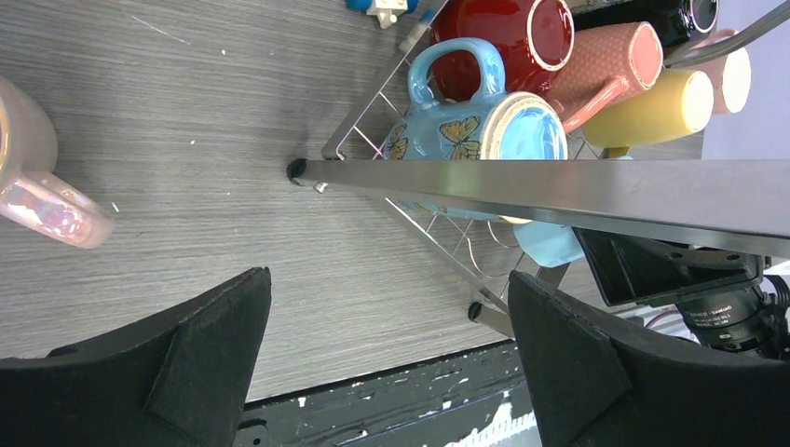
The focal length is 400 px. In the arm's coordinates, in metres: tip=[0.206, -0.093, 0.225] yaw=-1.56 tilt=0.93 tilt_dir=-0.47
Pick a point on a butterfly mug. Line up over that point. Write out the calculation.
Butterfly mug: at (500, 126)
Going straight down, the gripper lands at: (254, 230)
Error right in the picture: about 0.104 m
Error up in the picture: about 0.069 m
Picture right, in the arm's axes = (cos(yaw), sin(yaw)) = (cos(-1.56), sin(-1.56)) = (0.011, -1.000)
Picture up, in the arm's axes = (-sin(yaw), cos(yaw)) = (1.000, 0.011)
Move = error right * picture right + error up * picture up = 0.104 * (0.011, -1.000) + 0.069 * (1.000, 0.011) = (0.070, -0.103) m
New position = tip + move = (0.206, -0.093) + (0.070, -0.103) = (0.276, -0.196) m
Distance to move = sqrt(0.070^2 + (-0.103)^2) = 0.125 m
Lined up before moving (within 0.02 m)? 0.125 >= 0.02, so no
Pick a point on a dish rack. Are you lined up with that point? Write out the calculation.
Dish rack: at (456, 237)
Going straight down, the gripper lands at: (254, 230)
Error right in the picture: about 0.215 m
Error up in the picture: about -0.019 m
Picture right, in the arm's axes = (cos(yaw), sin(yaw)) = (cos(-1.56), sin(-1.56)) = (0.011, -1.000)
Picture up, in the arm's axes = (-sin(yaw), cos(yaw)) = (1.000, 0.011)
Move = error right * picture right + error up * picture up = 0.215 * (0.011, -1.000) + (-0.019) * (1.000, 0.011) = (-0.017, -0.215) m
New position = tip + move = (0.206, -0.093) + (-0.017, -0.215) = (0.189, -0.308) m
Distance to move = sqrt((-0.017)^2 + (-0.215)^2) = 0.216 m
Lined up (within 0.02 m)? 0.216 >= 0.02, so no
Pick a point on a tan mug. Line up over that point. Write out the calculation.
Tan mug: at (42, 202)
Going straight down, the gripper lands at: (254, 230)
Error right in the picture: about -0.117 m
Error up in the picture: about 0.026 m
Picture right, in the arm's axes = (cos(yaw), sin(yaw)) = (cos(-1.56), sin(-1.56)) = (0.011, -1.000)
Picture up, in the arm's axes = (-sin(yaw), cos(yaw)) = (1.000, 0.011)
Move = error right * picture right + error up * picture up = -0.117 * (0.011, -1.000) + 0.026 * (1.000, 0.011) = (0.025, 0.117) m
New position = tip + move = (0.206, -0.093) + (0.025, 0.117) = (0.231, 0.024) m
Distance to move = sqrt(0.025^2 + 0.117^2) = 0.120 m
Lined up before moving (within 0.02 m)? 0.120 >= 0.02, so no
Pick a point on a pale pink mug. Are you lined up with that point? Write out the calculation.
Pale pink mug: at (610, 72)
Going straight down, the gripper lands at: (254, 230)
Error right in the picture: about 0.258 m
Error up in the picture: about 0.130 m
Picture right, in the arm's axes = (cos(yaw), sin(yaw)) = (cos(-1.56), sin(-1.56)) = (0.011, -1.000)
Picture up, in the arm's axes = (-sin(yaw), cos(yaw)) = (1.000, 0.011)
Move = error right * picture right + error up * picture up = 0.258 * (0.011, -1.000) + 0.130 * (1.000, 0.011) = (0.133, -0.257) m
New position = tip + move = (0.206, -0.093) + (0.133, -0.257) = (0.339, -0.350) m
Distance to move = sqrt(0.133^2 + (-0.257)^2) = 0.289 m
Lined up (within 0.02 m)? 0.289 >= 0.02, so no
